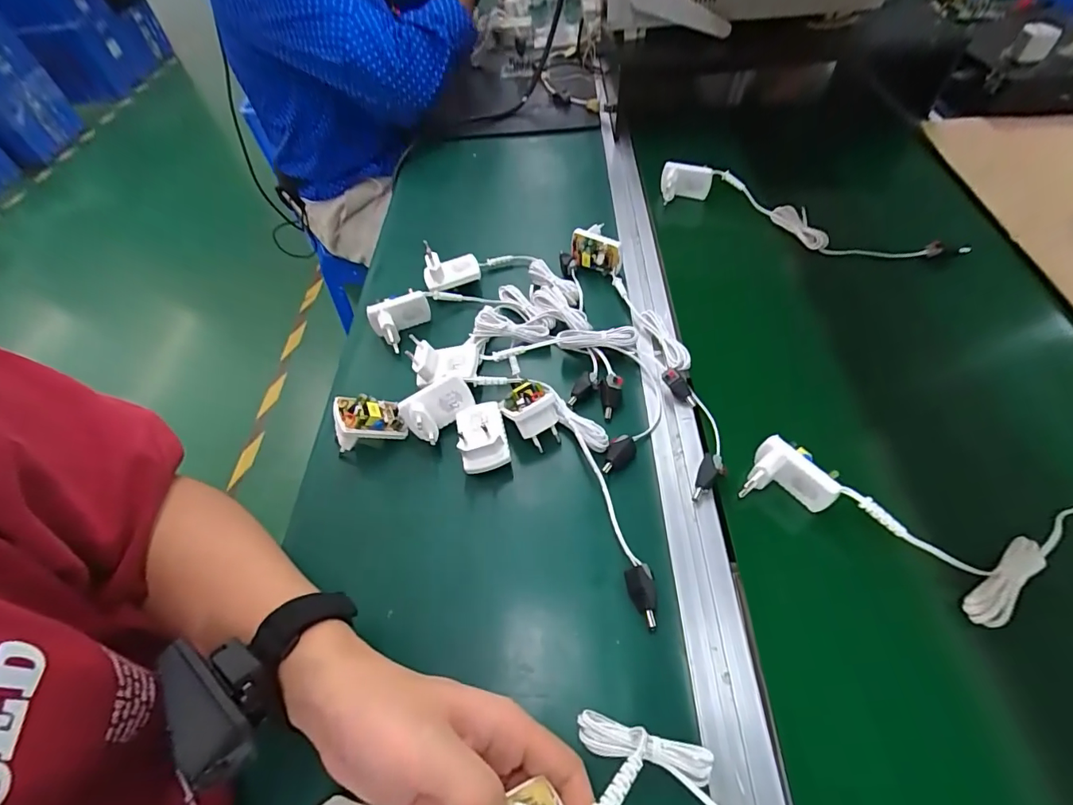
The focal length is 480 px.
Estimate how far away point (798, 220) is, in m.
0.53
